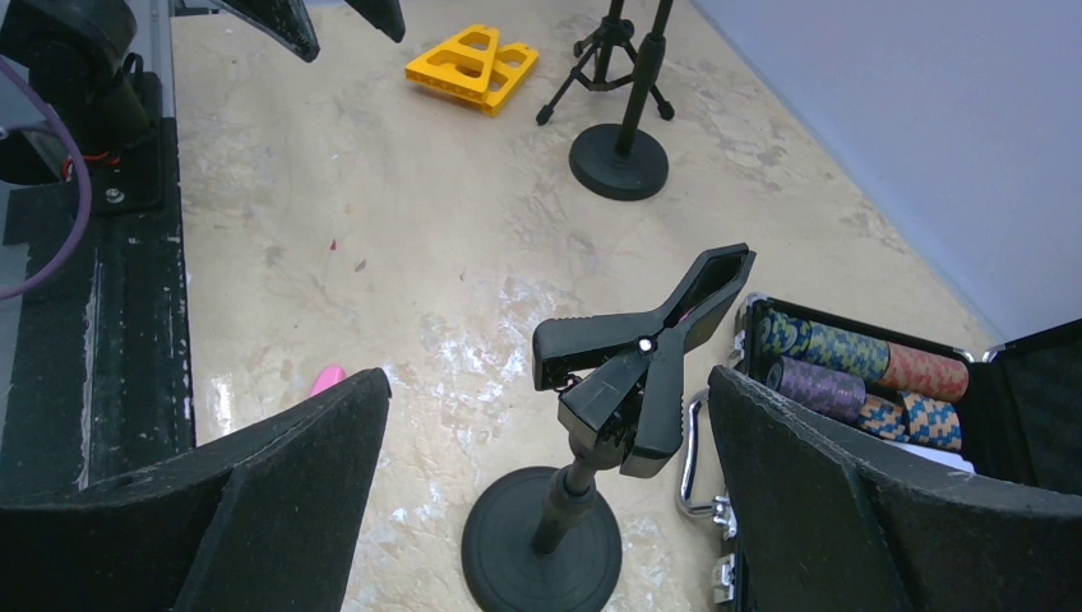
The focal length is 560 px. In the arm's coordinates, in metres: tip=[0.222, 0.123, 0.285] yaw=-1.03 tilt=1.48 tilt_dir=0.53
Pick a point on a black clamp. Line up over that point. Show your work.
Black clamp: at (643, 362)
Where the gripper would land: (494, 607)
Offset right in the picture ≈ 0.028 m
Offset up in the picture ≈ 0.016 m
Picture right, in the arm's axes = (cos(yaw), sin(yaw)) = (cos(-1.03), sin(-1.03)) = (0.515, -0.857)
Picture up, in the arm's axes = (-sin(yaw), cos(yaw)) = (0.857, 0.515)
Move = offset right · picture right + offset up · picture up = 0.028 · (0.515, -0.857) + 0.016 · (0.857, 0.515) = (0.028, -0.016) m
Goal = tip + move = (0.222, 0.123) + (0.028, -0.016) = (0.250, 0.107) m
Length of the move = √(0.028² + (-0.016)²) = 0.032 m
Lined up to begin with (within 0.02 m)? 0.032 ≥ 0.02, so no
